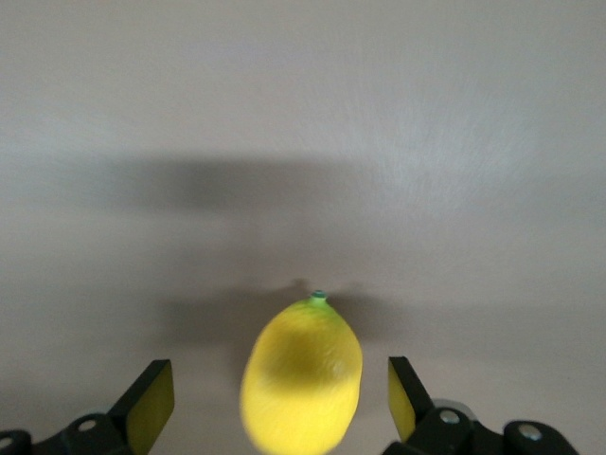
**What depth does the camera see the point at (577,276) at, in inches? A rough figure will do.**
Approx. 8in

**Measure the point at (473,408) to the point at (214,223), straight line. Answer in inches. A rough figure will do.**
Approx. 8in

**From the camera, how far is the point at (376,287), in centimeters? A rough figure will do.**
Approx. 22cm

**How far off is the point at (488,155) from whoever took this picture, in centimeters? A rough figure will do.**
Approx. 20cm

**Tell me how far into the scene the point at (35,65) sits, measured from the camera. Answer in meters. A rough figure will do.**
Approx. 0.20m

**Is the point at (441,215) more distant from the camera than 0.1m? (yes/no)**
Yes

